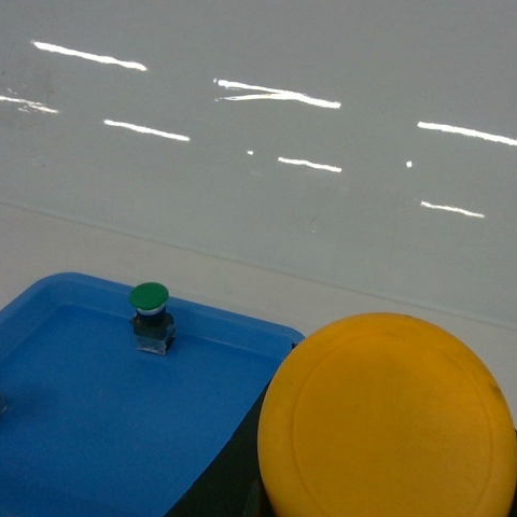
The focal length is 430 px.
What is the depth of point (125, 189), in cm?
63.8
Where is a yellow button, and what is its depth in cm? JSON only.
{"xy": [389, 418], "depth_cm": 6.8}
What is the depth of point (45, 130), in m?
0.637
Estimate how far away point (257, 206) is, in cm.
61.4
